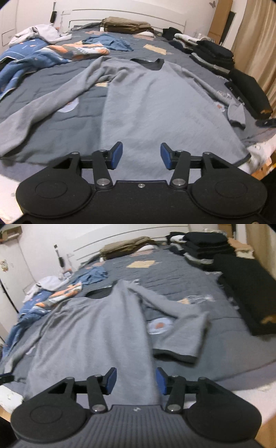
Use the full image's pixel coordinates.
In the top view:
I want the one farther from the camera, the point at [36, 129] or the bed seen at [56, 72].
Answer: bed seen at [56, 72]
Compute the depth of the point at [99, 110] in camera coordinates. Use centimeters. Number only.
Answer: 31.4
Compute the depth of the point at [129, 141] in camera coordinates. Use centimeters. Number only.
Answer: 26.2
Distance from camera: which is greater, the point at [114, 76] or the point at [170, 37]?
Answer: point at [170, 37]
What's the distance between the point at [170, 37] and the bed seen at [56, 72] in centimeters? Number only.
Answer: 162.0
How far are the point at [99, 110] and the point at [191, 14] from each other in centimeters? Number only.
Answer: 224.6
